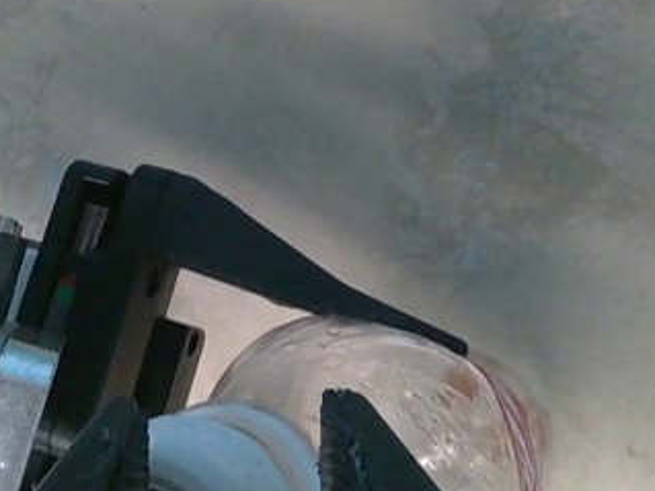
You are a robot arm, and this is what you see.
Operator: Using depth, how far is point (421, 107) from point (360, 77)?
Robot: It's about 3.4 centimetres.
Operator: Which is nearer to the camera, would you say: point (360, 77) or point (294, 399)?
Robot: Point (294, 399) is closer to the camera.
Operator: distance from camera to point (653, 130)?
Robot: 34.1 centimetres.
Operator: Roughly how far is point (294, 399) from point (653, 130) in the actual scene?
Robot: Approximately 22.6 centimetres.
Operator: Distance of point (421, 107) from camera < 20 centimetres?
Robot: no
